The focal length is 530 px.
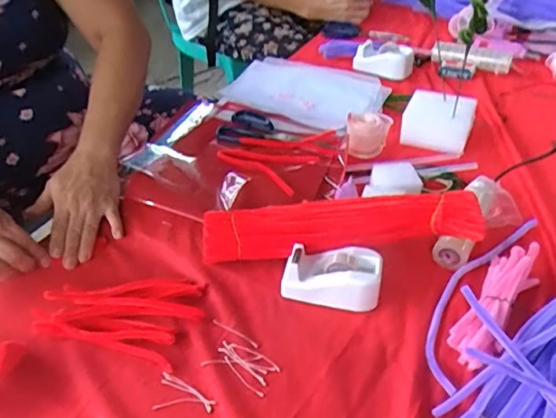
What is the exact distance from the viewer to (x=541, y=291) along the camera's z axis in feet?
1.85

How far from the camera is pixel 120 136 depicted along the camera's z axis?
713mm

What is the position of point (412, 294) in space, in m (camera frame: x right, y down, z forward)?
(0.142, 0.090, 0.553)

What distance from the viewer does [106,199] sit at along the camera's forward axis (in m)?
0.68

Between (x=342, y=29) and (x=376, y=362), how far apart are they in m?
0.85

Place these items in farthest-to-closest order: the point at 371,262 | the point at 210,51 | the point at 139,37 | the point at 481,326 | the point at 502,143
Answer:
the point at 210,51
the point at 502,143
the point at 139,37
the point at 371,262
the point at 481,326

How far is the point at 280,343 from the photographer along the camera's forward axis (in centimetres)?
53.3

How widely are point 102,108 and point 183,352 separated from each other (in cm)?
33.6

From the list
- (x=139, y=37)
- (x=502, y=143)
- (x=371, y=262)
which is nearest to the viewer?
(x=371, y=262)

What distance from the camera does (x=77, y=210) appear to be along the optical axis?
0.66m

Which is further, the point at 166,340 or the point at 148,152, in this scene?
the point at 148,152

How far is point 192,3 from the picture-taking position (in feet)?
4.18

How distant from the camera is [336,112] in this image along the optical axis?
86.3 centimetres

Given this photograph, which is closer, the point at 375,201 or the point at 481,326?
the point at 481,326

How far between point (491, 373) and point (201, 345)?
275 millimetres

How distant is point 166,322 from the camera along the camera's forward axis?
551 mm

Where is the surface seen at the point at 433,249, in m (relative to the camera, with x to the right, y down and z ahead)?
(0.173, 0.045, 0.584)

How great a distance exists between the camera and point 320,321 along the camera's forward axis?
542 millimetres

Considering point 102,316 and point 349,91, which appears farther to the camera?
point 349,91

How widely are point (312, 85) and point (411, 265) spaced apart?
0.42m

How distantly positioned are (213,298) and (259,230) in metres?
0.09

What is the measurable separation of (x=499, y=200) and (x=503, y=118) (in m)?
0.24

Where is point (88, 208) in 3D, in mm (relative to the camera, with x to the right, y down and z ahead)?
(-241, 0, 667)
